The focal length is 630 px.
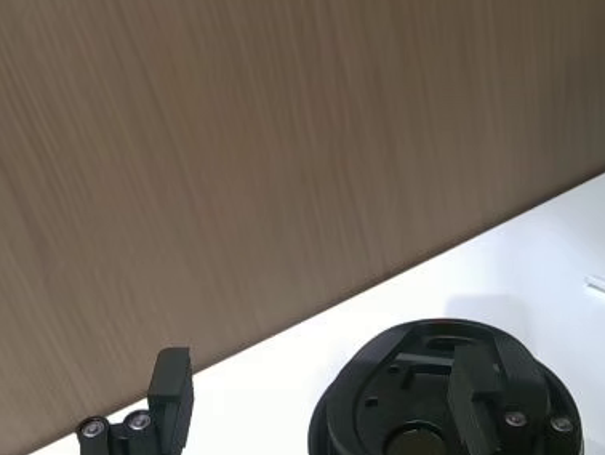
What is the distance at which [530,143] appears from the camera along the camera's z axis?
1.627 ft

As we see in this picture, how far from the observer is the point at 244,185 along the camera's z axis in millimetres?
400

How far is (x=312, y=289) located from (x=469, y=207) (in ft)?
0.46

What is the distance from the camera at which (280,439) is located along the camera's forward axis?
353 mm

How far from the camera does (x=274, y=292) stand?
1.428 ft

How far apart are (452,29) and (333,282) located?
19.3 cm

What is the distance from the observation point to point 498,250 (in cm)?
46.8

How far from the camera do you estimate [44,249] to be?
0.36 metres

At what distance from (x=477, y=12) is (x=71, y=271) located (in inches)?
12.49

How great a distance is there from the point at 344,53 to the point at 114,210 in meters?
0.17

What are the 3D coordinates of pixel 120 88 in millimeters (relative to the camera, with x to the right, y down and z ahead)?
(-101, -77, 349)

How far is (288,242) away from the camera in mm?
428

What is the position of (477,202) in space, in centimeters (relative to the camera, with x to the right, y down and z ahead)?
(13.6, -1.9, 49.1)

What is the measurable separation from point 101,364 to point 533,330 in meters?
0.27

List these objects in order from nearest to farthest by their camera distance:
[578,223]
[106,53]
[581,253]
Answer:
[106,53]
[581,253]
[578,223]

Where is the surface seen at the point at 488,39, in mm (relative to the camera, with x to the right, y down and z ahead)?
(132, -133, 446)

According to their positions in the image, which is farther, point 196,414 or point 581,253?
point 581,253

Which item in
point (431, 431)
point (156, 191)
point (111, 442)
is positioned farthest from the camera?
point (156, 191)

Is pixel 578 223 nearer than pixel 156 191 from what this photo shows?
No

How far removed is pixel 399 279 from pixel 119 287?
20.0 centimetres

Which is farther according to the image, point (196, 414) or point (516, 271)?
point (516, 271)

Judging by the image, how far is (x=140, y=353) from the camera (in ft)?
1.33

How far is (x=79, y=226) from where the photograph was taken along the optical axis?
0.36 metres
